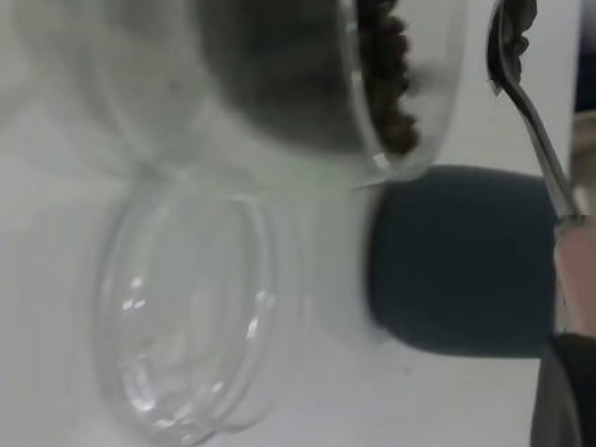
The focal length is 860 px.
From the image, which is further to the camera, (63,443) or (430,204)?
(430,204)

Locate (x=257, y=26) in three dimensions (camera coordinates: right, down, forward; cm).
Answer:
(-0.9, -4.7, 20.2)

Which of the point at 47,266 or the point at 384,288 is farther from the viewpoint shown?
the point at 384,288

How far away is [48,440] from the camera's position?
9.16 inches

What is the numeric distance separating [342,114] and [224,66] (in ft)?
0.113

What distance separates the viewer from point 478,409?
2.100ft

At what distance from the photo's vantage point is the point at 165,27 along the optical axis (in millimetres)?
261

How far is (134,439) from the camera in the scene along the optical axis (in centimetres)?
26.7

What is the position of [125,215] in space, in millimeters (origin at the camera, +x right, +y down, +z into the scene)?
(-51, -2, 253)

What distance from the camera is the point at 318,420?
1.271ft

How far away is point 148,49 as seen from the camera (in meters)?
0.255

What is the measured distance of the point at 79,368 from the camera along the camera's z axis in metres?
0.242

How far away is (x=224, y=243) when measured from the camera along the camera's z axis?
0.302 meters

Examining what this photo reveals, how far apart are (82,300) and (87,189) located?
0.101 ft

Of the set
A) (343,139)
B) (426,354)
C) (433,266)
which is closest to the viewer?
(343,139)

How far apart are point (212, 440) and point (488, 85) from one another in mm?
365

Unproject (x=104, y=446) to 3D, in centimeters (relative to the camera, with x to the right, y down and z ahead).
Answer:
(-5.6, 6.5, 25.4)

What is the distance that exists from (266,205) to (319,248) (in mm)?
53

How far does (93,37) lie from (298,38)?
6.8 centimetres

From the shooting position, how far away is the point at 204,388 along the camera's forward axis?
30.0cm

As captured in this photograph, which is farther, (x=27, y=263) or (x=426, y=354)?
(x=426, y=354)

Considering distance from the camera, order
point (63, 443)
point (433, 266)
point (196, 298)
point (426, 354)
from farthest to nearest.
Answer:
point (426, 354) → point (433, 266) → point (196, 298) → point (63, 443)

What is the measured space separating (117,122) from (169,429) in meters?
0.103
